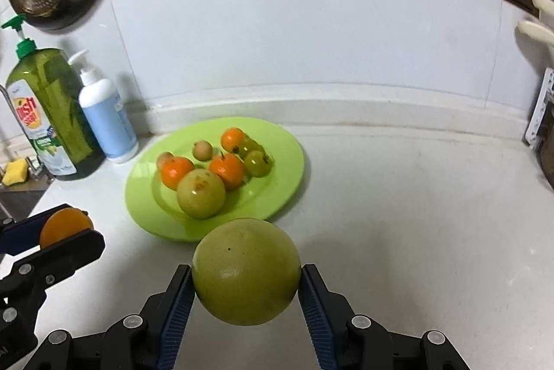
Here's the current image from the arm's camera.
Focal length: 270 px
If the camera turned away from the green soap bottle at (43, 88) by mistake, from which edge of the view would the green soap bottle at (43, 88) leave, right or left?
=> Left
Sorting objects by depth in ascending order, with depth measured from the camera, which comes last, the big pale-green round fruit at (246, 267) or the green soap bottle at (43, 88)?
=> The green soap bottle
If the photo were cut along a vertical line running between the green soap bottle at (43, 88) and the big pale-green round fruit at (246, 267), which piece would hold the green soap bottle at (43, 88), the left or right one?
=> Left
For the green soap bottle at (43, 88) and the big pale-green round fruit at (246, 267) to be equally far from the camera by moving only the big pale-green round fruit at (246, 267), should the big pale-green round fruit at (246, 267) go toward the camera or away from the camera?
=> Away from the camera
